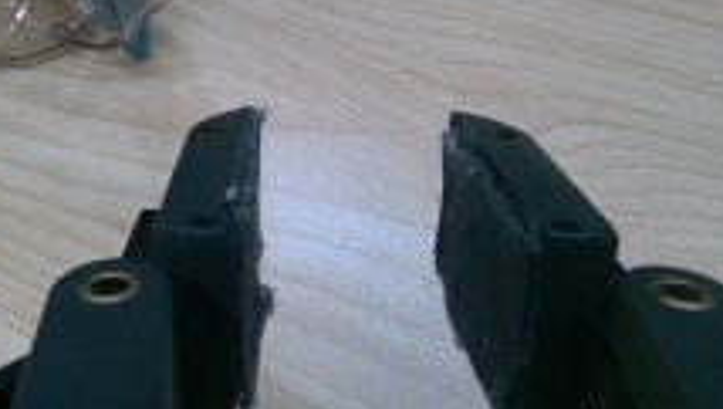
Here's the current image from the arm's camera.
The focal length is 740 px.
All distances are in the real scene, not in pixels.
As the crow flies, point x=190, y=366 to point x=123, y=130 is 13 cm.
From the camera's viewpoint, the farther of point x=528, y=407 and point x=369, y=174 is point x=369, y=174.
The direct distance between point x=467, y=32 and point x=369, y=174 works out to 5 cm.
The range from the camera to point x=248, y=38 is 21 cm.
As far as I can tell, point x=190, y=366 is 8 cm from the camera.
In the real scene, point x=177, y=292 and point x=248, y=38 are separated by 14 cm, point to point.
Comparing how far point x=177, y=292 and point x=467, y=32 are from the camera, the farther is point x=467, y=32.
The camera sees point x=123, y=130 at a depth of 19 cm.
